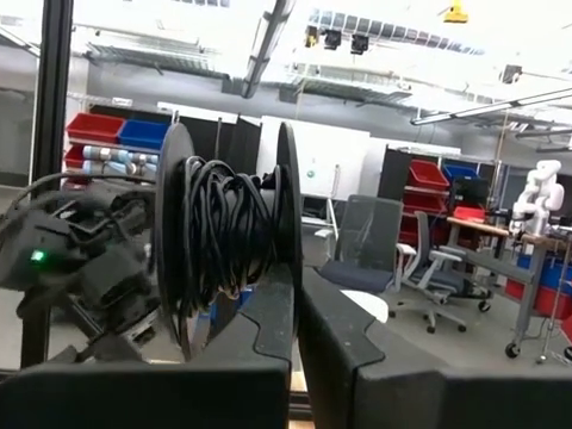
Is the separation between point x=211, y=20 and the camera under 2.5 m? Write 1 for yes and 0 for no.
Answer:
0
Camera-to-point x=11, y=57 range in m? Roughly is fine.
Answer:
5.0 m.
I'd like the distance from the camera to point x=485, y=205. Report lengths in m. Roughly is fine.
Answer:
4.3 m.
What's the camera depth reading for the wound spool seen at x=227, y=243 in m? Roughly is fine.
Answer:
0.1 m.
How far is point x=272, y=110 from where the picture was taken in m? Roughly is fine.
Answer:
5.6 m.
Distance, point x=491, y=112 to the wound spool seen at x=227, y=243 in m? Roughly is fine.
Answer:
6.2 m.
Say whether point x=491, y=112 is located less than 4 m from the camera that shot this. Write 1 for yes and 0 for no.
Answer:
0
